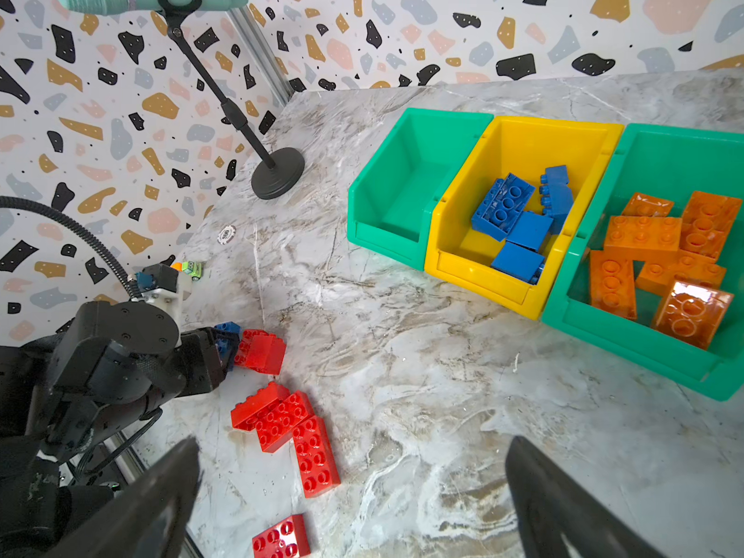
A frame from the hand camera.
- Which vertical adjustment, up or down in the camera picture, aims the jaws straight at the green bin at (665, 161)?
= up
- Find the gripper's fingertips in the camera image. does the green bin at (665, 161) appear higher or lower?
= Higher.
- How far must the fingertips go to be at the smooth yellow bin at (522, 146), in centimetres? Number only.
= 36.9
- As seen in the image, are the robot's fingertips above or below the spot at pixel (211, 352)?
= Below.
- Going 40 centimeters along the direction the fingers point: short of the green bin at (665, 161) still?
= Nope.
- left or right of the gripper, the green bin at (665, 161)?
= right
